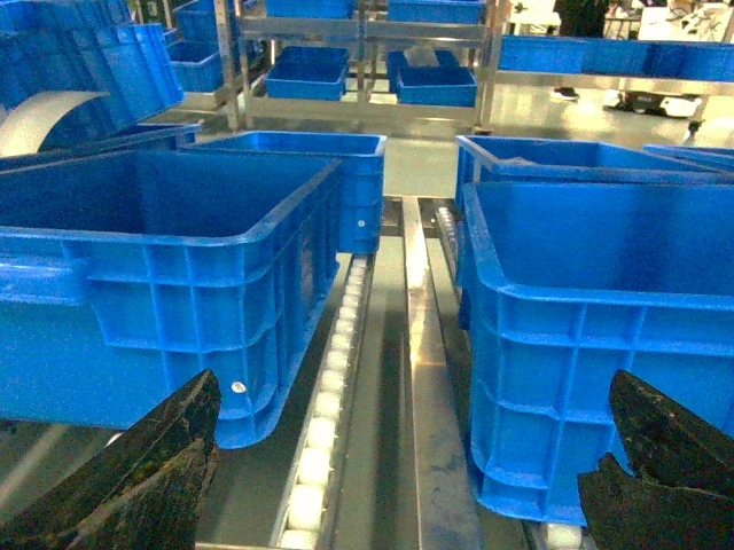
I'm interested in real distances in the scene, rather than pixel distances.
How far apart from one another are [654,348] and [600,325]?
29 mm

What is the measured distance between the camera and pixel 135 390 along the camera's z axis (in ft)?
1.110

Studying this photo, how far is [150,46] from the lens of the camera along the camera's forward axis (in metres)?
0.926

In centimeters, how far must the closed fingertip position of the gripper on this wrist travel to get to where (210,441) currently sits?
4.4

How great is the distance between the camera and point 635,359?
0.242 metres

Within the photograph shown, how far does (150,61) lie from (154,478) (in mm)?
1055

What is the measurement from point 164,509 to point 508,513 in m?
0.268

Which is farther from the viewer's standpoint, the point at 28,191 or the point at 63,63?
the point at 63,63

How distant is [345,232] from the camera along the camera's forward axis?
2.437ft

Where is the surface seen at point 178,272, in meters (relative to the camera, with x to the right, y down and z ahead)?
(-0.121, -0.008, 0.281)

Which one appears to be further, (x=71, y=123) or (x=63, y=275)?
(x=71, y=123)

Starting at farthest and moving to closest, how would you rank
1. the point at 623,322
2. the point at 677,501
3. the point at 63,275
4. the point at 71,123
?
the point at 71,123 > the point at 63,275 > the point at 623,322 > the point at 677,501

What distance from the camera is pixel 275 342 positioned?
35.0cm

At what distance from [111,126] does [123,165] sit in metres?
0.171

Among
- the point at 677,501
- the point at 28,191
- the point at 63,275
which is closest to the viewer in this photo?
the point at 677,501

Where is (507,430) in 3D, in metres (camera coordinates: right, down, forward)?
(0.077, 0.087, 0.277)

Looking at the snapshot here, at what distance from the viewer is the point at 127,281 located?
285mm

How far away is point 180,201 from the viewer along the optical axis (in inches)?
27.77

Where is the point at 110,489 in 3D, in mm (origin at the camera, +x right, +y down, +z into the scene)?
(-41, 32, 72)

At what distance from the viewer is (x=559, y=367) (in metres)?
0.252

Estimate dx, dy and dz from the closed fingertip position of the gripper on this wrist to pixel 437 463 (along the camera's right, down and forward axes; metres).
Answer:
(0.033, 0.102, 0.222)

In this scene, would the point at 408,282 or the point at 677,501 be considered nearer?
the point at 677,501

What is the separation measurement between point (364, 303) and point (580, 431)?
38.5 centimetres

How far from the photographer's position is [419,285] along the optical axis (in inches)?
24.16

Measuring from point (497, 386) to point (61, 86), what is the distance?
2.711ft

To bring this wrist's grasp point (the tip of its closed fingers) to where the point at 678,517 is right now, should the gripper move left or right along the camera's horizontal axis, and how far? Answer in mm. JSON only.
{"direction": "right", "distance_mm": 45}

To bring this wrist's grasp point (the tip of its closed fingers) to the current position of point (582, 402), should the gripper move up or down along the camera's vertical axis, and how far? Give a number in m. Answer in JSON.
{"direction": "down", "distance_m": 0.043}
